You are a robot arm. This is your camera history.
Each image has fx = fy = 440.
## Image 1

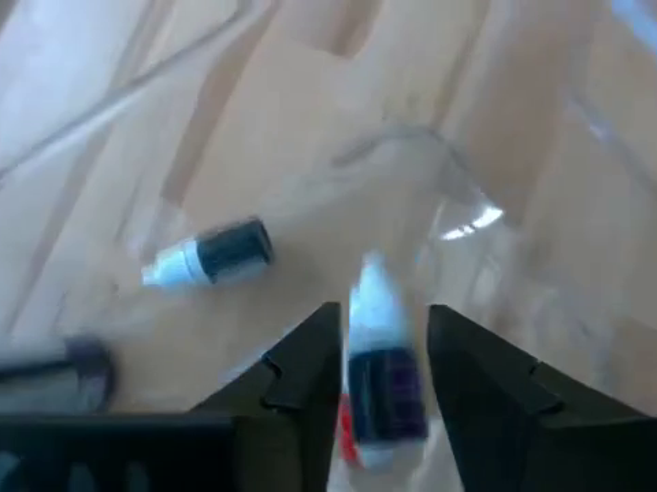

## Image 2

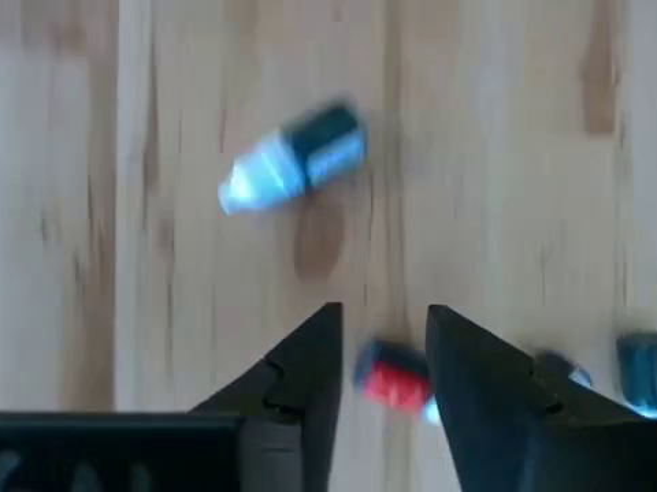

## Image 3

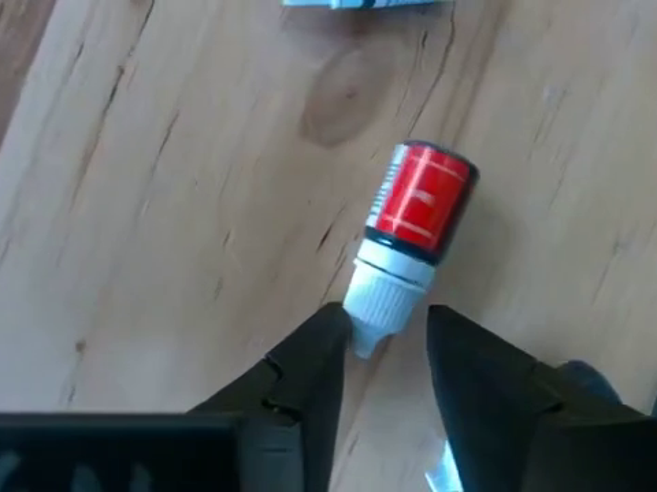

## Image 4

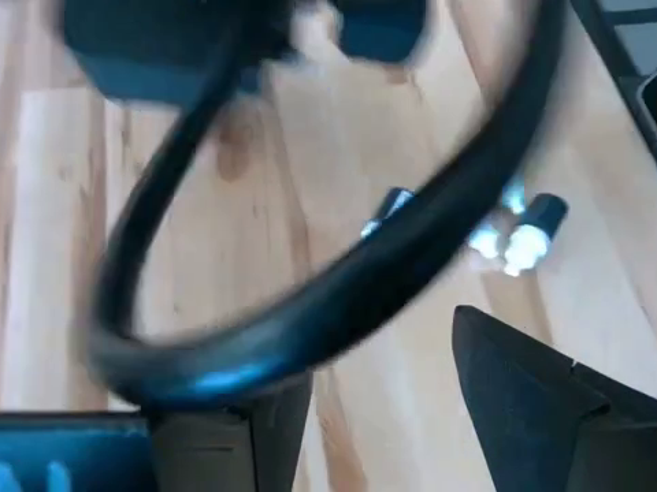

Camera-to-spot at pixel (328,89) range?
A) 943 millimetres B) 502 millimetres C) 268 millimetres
C)
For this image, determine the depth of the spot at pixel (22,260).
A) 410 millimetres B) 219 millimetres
B)
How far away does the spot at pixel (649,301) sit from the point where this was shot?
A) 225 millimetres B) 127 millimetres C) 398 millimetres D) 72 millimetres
A)
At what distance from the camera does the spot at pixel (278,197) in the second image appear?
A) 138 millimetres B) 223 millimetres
A)
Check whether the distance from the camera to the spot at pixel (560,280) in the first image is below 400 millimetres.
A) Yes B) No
A)
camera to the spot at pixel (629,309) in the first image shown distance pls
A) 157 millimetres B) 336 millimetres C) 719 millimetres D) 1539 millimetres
A)
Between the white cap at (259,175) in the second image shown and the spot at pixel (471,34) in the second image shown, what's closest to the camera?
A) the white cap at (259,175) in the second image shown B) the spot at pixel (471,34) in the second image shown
A)
